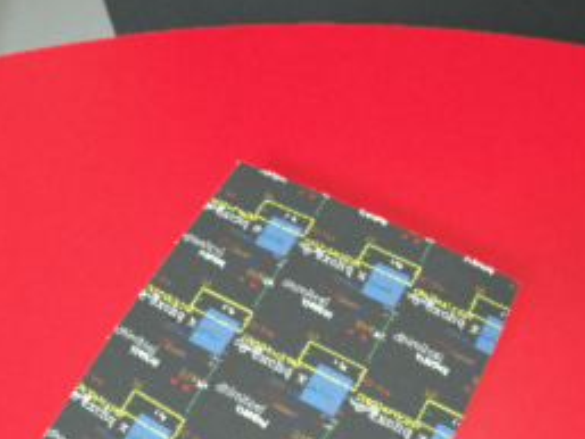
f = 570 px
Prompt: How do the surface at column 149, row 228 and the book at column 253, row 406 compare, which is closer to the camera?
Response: It's the book at column 253, row 406.

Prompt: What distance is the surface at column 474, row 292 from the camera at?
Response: 224 millimetres from the camera.

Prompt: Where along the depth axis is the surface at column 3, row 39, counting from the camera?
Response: 2062 millimetres from the camera.

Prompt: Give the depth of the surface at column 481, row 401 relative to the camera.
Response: It's about 212 millimetres away.

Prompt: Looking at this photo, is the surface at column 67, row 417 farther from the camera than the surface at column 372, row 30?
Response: No

